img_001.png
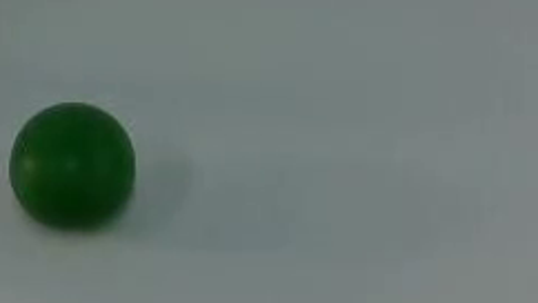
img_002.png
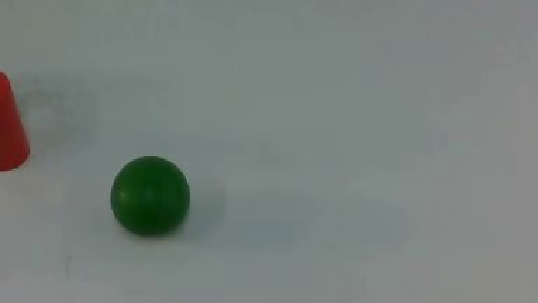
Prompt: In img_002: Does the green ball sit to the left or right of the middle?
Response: Left.

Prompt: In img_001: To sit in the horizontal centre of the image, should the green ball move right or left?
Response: Right.

